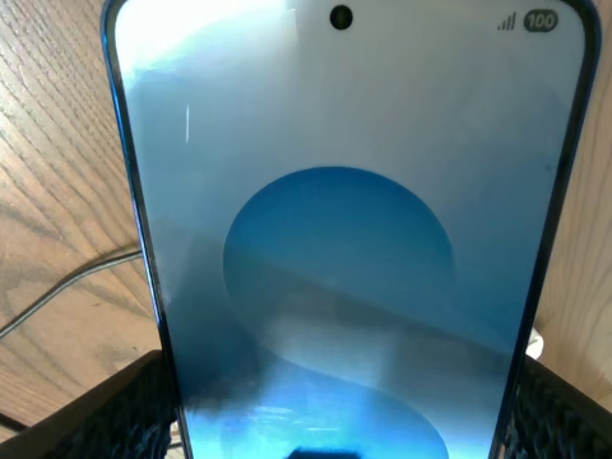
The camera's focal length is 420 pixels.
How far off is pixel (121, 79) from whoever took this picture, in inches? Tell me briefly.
Pixel (121, 79) appears at a camera distance of 2.7 inches.
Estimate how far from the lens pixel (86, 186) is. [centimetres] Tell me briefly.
Looking through the camera, pixel (86, 186) is about 24.3 centimetres away.
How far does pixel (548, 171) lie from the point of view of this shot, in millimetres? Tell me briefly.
The camera sees pixel (548, 171) at a depth of 64 millimetres.
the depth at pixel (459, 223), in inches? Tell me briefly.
In camera coordinates, pixel (459, 223) has a depth of 2.8 inches.
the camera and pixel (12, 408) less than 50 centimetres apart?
Yep
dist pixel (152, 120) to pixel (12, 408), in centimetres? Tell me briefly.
The straight-line distance between pixel (152, 120) and pixel (12, 408) is 35.4 centimetres.
